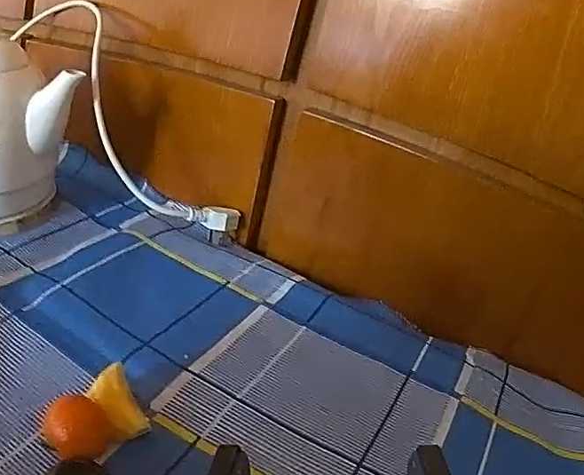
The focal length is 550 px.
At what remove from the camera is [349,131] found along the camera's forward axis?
0.472 metres

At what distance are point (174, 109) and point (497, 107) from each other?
0.314 metres

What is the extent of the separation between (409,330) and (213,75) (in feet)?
1.002

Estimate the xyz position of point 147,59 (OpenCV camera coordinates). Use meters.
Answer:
(-0.151, -0.190, 0.540)

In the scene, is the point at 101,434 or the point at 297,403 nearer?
the point at 101,434

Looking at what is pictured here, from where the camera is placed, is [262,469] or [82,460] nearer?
[82,460]

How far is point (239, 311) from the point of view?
17.38 inches

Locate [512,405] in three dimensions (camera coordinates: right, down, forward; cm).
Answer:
(18.0, 13.4, 40.4)

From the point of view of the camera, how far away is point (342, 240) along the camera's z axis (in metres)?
0.508

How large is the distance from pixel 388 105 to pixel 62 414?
341mm

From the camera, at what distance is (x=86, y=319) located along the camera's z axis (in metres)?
0.385

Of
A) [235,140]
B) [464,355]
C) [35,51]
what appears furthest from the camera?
[35,51]

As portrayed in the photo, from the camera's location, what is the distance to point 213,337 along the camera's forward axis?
1.326ft

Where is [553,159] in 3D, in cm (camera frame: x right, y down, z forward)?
(20.6, -6.8, 39.8)

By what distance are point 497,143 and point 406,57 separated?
0.335ft

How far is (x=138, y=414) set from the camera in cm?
30.5

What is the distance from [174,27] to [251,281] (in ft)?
0.875

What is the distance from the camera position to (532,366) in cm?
45.9

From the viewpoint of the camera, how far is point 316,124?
0.483 meters

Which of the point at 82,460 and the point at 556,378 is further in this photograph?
the point at 556,378

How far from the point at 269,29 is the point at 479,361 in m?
0.349

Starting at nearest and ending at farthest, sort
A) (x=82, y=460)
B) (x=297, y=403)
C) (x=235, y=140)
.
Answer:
(x=82, y=460), (x=297, y=403), (x=235, y=140)

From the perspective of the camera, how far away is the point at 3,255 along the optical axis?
0.432 m
